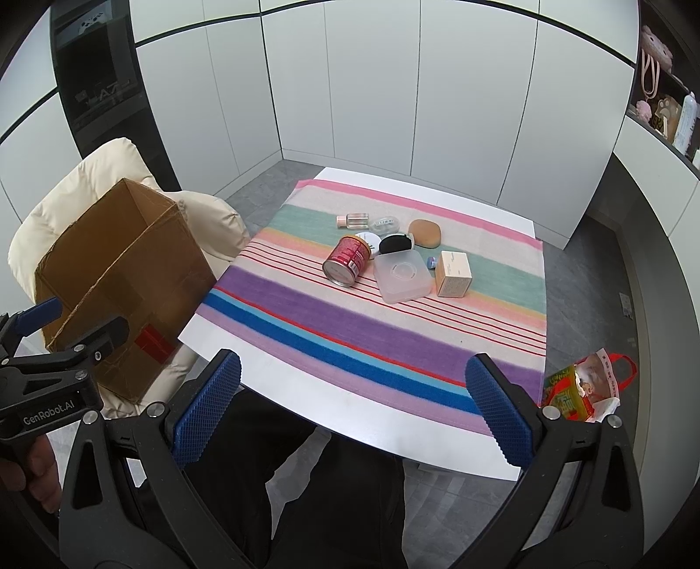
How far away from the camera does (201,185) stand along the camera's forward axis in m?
1.221

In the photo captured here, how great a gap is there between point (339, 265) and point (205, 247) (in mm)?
358

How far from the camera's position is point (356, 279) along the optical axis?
436 millimetres

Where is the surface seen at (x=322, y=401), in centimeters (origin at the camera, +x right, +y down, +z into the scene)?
(-3.6, 16.0, 31.5)

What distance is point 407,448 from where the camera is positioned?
0.889 feet

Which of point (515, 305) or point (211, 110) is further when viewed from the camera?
point (211, 110)

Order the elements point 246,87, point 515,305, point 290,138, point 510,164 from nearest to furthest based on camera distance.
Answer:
point 515,305 < point 510,164 < point 246,87 < point 290,138

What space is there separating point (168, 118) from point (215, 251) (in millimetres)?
913

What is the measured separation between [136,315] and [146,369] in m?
0.114

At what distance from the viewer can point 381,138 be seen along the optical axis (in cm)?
124.7

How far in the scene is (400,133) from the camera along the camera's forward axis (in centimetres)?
117.1

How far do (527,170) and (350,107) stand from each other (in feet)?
3.009

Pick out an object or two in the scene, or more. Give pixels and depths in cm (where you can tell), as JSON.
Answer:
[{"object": "white table", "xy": [332, 412], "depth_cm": 30.6}, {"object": "small beige carton", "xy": [453, 275], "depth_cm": 37.1}, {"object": "brown sponge", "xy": [424, 232], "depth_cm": 47.9}, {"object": "striped cloth", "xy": [393, 324], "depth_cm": 38.2}, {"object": "small bottle", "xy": [353, 220], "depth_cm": 50.3}, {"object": "clear plastic box", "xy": [401, 277]}]

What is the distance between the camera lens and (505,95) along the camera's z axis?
2.536ft

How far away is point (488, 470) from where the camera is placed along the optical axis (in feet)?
0.781

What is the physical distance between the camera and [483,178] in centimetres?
111.1

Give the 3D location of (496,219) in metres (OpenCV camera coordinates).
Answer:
(0.322, -0.124, 0.527)

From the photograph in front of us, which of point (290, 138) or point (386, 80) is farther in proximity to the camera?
point (290, 138)
